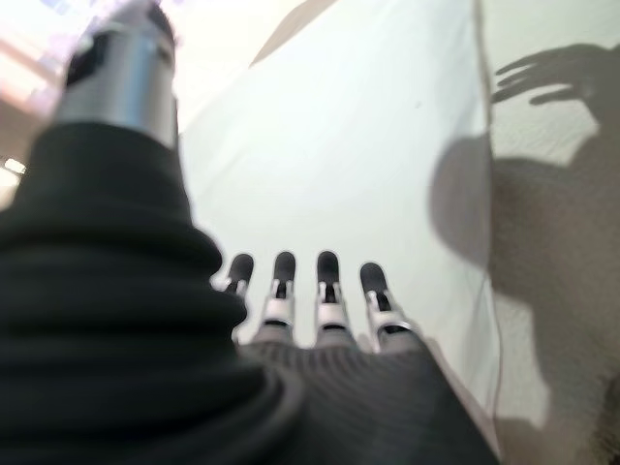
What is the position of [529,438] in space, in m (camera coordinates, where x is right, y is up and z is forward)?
(0.221, -0.209, 0.276)

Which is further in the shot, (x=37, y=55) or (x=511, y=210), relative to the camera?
(x=37, y=55)

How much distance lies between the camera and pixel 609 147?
30.7 cm

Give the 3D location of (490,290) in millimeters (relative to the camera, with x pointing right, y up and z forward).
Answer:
(203, -80, 306)

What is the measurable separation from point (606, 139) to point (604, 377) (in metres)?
0.231

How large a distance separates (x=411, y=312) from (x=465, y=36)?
41.1 cm

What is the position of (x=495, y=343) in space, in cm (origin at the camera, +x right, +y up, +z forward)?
(20.0, -12.8, 29.4)

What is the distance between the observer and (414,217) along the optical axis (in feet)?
1.146

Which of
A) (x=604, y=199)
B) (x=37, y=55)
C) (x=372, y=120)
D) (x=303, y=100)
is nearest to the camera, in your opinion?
(x=604, y=199)

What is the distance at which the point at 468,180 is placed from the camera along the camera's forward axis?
34.8cm

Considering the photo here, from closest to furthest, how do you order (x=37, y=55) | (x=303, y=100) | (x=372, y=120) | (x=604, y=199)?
(x=604, y=199)
(x=372, y=120)
(x=303, y=100)
(x=37, y=55)

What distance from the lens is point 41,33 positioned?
6.696 ft

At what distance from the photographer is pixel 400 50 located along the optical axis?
1.631ft

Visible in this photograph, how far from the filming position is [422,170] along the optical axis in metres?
0.370

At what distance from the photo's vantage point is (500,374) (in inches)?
11.29

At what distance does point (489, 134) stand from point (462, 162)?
0.158ft

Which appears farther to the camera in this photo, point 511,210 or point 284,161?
point 284,161

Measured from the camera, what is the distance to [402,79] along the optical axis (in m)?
0.461

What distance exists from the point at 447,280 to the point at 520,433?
14.6 centimetres

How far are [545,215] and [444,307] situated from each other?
0.462 ft

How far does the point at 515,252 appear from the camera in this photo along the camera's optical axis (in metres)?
0.311

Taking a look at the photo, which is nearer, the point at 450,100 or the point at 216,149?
the point at 450,100

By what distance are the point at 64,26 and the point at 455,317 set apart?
2763 millimetres
